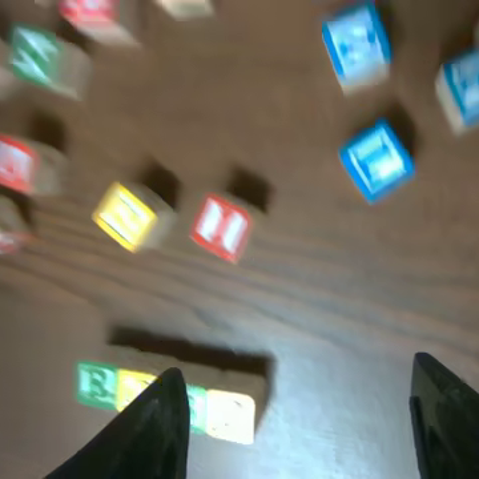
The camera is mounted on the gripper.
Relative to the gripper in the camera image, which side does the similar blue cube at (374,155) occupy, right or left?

right

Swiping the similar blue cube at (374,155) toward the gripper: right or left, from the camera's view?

left

